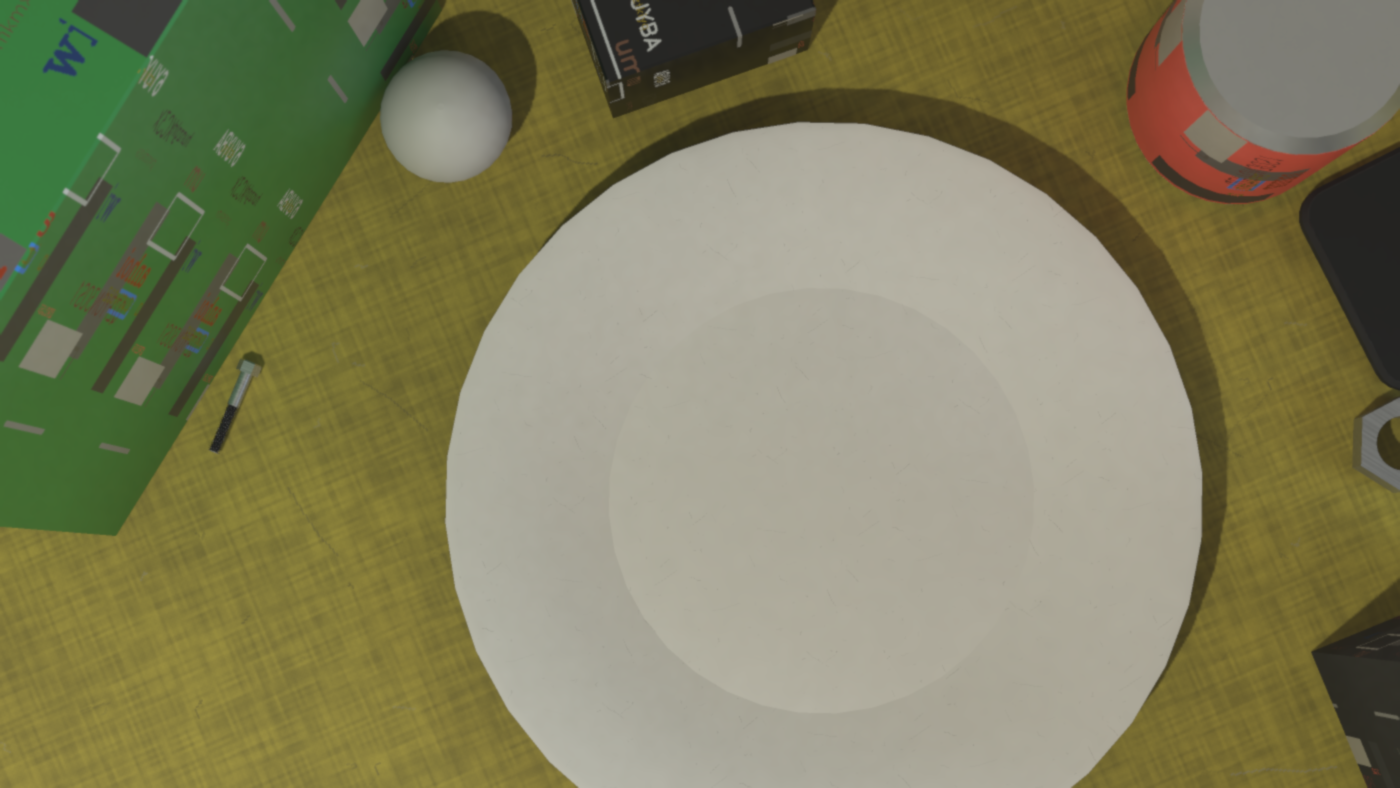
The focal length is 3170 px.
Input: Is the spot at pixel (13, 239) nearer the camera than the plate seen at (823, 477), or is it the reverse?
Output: the spot at pixel (13, 239)
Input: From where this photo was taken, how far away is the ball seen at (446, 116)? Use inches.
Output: 37.0 in
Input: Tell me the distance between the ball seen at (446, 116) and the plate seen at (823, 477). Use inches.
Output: 6.3 in
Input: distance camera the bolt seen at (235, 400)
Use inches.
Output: 38.2 in
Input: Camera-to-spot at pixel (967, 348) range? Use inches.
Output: 38.3 in
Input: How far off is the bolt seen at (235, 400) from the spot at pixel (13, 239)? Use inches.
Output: 11.4 in
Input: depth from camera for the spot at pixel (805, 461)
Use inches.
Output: 38.2 in
